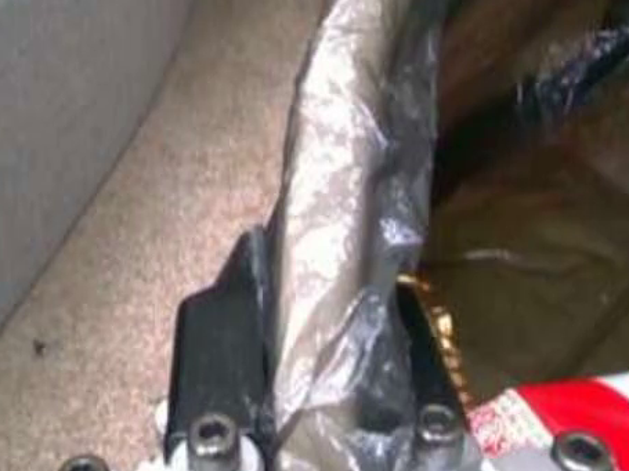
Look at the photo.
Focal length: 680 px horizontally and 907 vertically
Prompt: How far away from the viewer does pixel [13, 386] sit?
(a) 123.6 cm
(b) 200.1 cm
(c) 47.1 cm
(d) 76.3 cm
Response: (c) 47.1 cm

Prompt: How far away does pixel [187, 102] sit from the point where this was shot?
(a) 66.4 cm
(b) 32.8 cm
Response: (a) 66.4 cm

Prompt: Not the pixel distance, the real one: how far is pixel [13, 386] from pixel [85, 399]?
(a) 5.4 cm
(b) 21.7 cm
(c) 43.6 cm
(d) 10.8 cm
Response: (a) 5.4 cm

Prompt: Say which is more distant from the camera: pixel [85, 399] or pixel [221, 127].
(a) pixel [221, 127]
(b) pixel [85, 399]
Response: (a) pixel [221, 127]

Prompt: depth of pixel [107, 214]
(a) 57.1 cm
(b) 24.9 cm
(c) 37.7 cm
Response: (a) 57.1 cm

